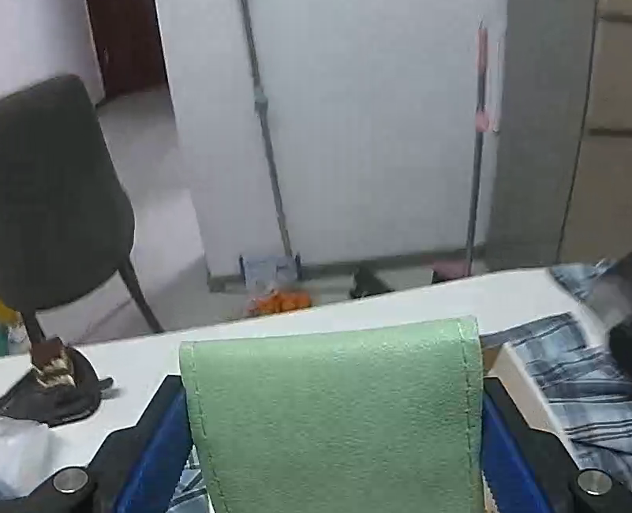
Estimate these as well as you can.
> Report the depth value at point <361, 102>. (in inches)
Its depth is about 51.7in.
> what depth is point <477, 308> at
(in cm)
Roughly 47.0cm from the viewpoint.
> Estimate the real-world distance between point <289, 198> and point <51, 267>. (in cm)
approx 74.2cm
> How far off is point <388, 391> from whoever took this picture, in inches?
Close to 4.1in.
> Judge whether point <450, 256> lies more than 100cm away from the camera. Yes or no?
Yes
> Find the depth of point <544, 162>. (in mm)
It's 1112mm away.
